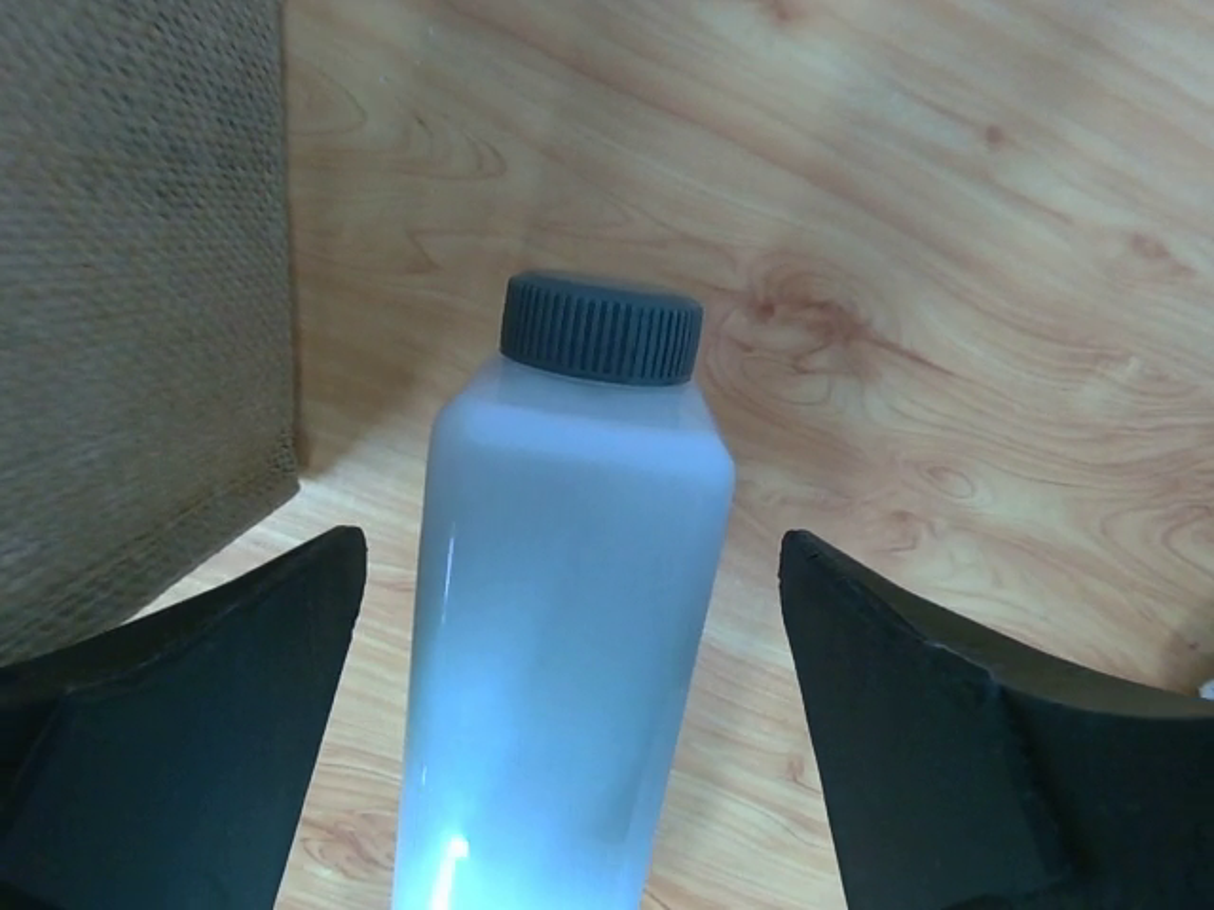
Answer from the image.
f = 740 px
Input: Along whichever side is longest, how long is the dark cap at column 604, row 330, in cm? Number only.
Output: 3.3
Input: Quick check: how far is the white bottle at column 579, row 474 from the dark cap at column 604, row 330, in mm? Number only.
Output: 24
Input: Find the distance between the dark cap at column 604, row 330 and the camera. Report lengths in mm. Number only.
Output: 114
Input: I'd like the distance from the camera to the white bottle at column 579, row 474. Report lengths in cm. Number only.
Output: 10.4
